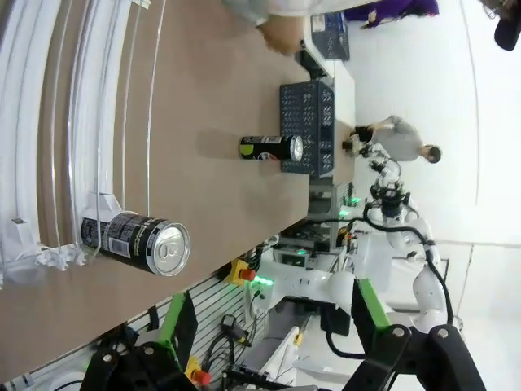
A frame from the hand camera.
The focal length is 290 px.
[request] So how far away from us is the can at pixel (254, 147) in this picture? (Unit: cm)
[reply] 65.7 cm.
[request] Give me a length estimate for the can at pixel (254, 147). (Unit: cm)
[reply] 14.7 cm.
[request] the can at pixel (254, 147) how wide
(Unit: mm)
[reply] 51 mm.
